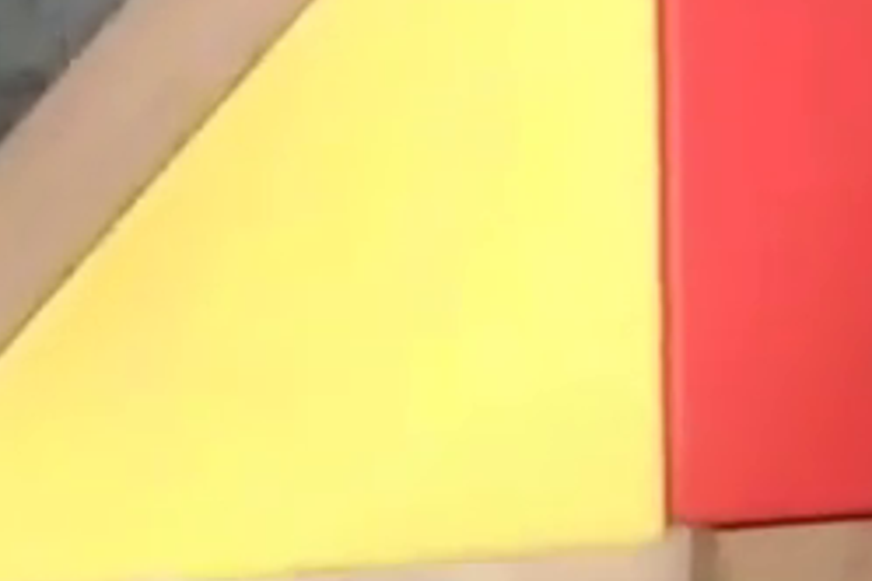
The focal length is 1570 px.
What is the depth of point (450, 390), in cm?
12.3
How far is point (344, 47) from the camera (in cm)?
11.8
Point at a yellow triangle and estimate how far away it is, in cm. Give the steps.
Pixel: (362, 344)
Edges: (207, 119), (660, 521)
Size in the image = √((660 - 207)² + (521 - 119)²) = 606 px
Real size ≈ 4.7 cm
Depth = focal length × real size / size in the image = 1570 × 4.7 / 606 = 12.2 cm
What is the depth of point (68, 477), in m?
0.121
